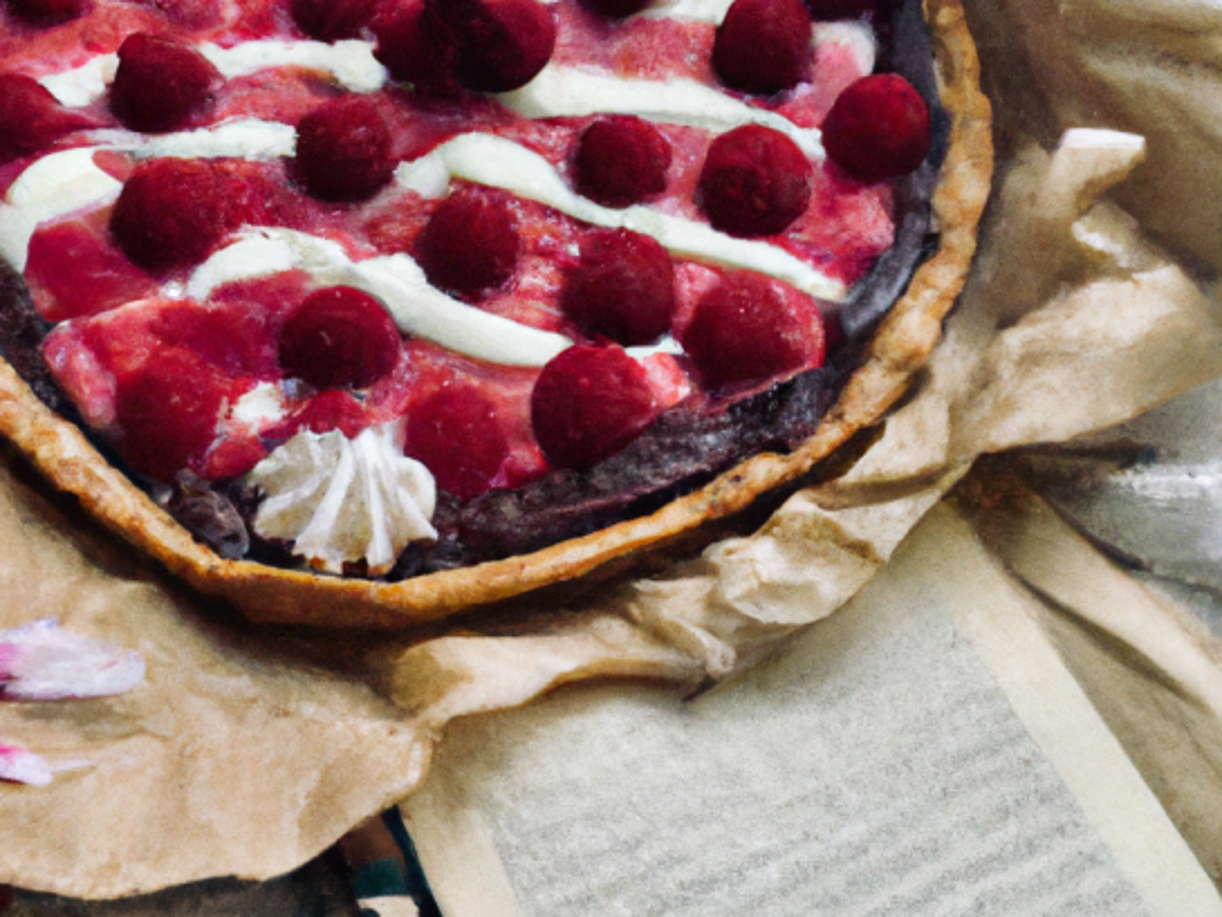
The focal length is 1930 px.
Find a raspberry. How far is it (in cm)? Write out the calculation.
Location: (180, 211)
Opposite edges: (110, 232), (254, 189)
Apparent size = √((254 - 110)² + (232 - 189)²) = 150 px
True size ≈ 2.7 cm
Distance from the camera = focal length × true size / apparent size = 1930 × 2.7 / 150 = 34.7 cm
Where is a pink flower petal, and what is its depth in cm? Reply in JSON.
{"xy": [48, 664], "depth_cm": 32.8}
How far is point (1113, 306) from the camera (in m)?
0.351
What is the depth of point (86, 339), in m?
0.344
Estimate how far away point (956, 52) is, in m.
0.382
